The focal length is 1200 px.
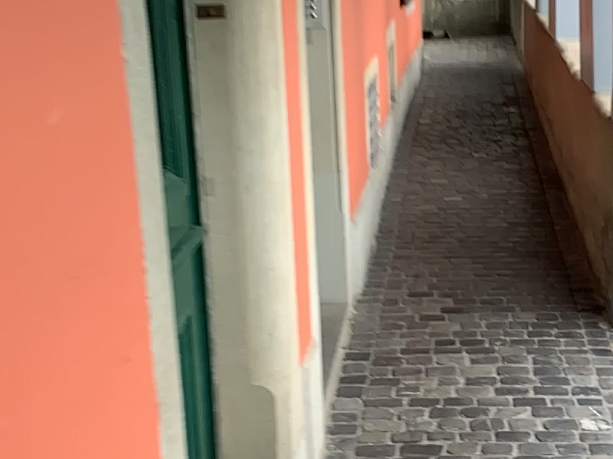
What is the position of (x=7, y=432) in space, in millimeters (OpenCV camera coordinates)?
(-255, 174, 1063)

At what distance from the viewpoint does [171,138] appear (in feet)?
5.95

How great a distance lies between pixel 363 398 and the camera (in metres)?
3.82

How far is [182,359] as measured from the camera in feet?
8.52

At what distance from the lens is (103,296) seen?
136cm

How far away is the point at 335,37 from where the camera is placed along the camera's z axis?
4.29m

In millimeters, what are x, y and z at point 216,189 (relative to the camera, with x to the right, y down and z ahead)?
(-212, -95, 2886)

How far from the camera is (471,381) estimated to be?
12.8 ft

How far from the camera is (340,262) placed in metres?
4.65

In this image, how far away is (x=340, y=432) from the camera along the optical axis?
11.7 ft

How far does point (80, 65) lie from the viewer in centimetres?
130
